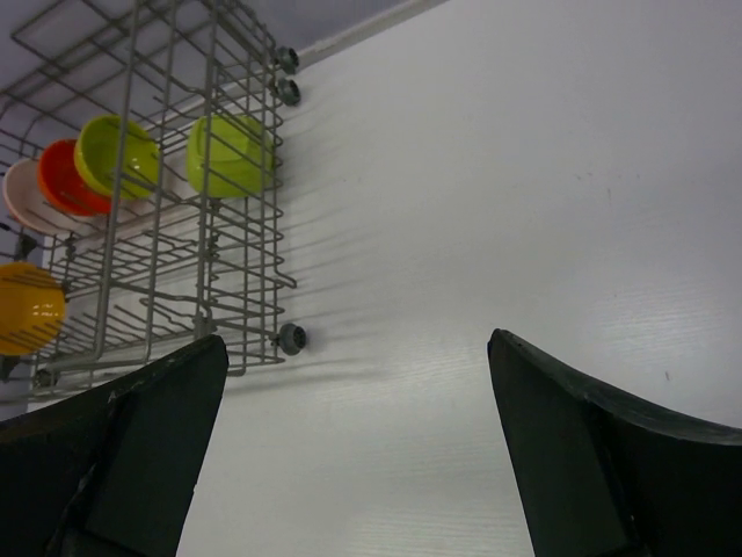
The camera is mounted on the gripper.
Along where the gripper points, the separation between its tips and the lime green bowl at 240,132 is 383mm.
The TCP must translate sideways to align with the lime green bowl at 240,132, by 144mm to the left.
